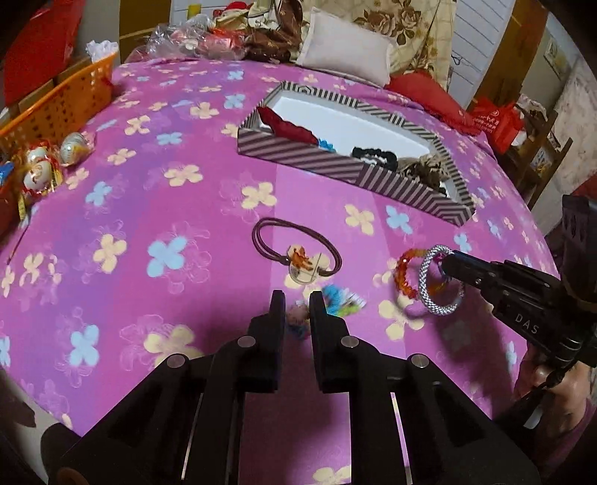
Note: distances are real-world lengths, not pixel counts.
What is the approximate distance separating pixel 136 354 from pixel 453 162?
48.9 cm

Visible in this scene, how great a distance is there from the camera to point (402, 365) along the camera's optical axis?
2.53 inches

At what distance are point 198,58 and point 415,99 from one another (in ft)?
2.569

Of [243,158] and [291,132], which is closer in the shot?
[291,132]

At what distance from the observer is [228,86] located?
38.7 centimetres

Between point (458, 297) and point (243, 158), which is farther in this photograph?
point (243, 158)

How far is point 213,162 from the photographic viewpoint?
24.2 cm

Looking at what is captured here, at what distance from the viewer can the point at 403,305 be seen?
0.616 feet

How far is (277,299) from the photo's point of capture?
0.360 feet

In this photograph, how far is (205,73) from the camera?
0.436 meters

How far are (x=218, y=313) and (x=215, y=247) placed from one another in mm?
57

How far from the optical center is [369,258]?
210 millimetres

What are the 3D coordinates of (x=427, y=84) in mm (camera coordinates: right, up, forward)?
(543, 661, 661)

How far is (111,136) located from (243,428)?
403 mm

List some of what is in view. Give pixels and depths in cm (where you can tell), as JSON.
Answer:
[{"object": "charm", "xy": [295, 248], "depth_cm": 19.3}, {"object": "striped box", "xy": [336, 164], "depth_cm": 24.3}, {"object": "multicoloured flower bracelet", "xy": [338, 300]}, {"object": "pink flowered cloth", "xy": [157, 209], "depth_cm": 19.3}, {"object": "white pillow", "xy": [347, 60], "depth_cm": 68.7}]

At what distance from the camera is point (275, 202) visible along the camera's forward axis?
0.738 ft

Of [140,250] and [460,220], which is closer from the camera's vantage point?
[140,250]

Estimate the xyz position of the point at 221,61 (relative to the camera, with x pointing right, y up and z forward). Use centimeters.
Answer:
(-23.6, 57.9, 52.9)
